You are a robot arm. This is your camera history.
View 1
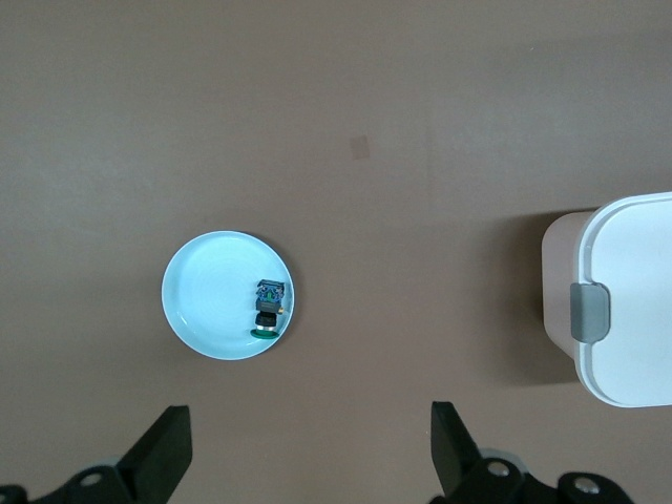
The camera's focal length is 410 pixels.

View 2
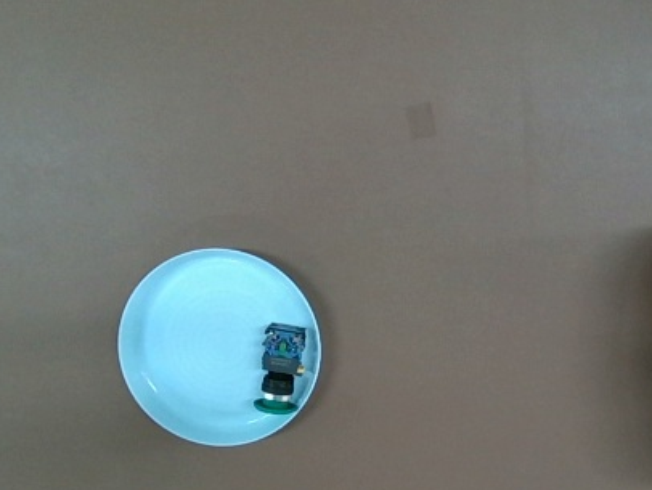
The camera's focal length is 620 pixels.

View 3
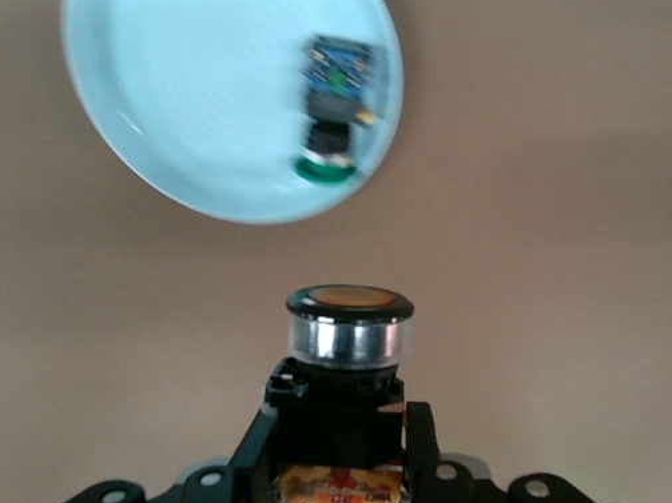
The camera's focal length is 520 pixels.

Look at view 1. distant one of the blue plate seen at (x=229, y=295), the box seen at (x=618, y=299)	blue plate
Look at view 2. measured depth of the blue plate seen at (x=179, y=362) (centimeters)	59.6
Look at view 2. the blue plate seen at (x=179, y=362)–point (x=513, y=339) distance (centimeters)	31.5
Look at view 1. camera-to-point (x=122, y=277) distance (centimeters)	58.3
